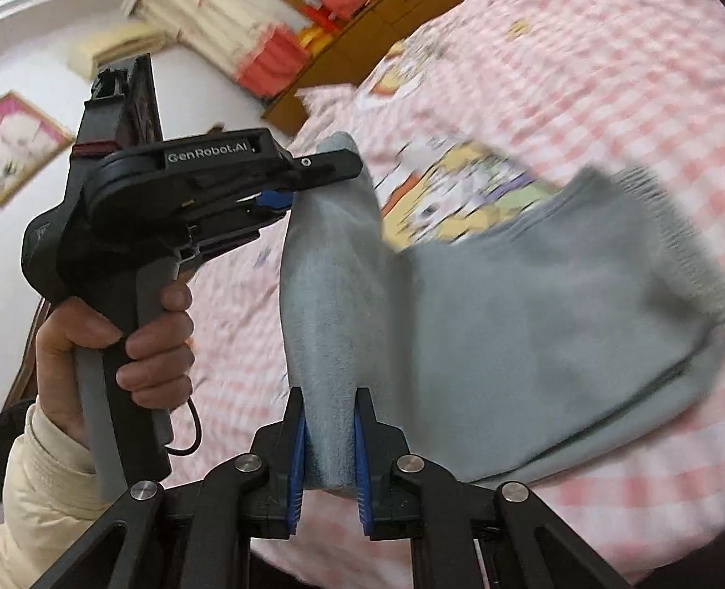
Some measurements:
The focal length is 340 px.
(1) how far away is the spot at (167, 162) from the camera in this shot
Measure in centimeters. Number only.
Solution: 9.9
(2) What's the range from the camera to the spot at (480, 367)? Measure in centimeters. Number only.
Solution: 19.7
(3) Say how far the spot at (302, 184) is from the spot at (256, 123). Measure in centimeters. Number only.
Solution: 250.6
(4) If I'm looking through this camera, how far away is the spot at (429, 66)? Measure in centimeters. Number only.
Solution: 57.5
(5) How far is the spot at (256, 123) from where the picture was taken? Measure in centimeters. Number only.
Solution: 222.1
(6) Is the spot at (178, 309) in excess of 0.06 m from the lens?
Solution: yes
